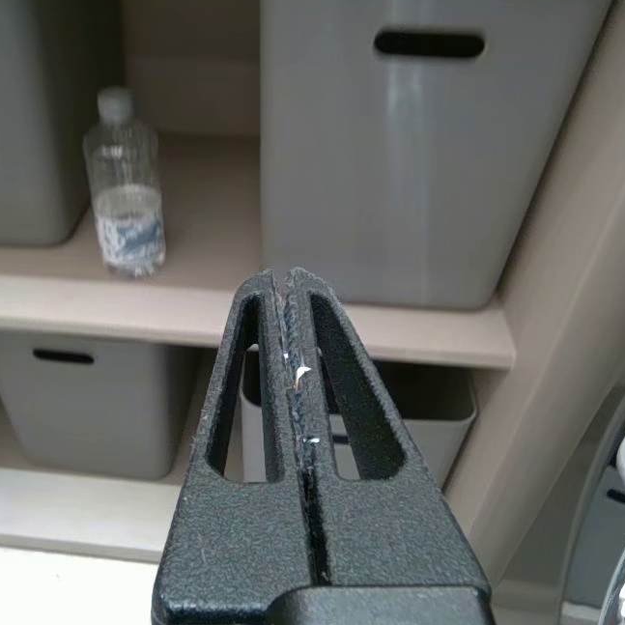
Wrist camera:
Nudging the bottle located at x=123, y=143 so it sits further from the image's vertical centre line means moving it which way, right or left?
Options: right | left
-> left
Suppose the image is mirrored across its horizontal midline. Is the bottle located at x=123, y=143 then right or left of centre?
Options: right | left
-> left
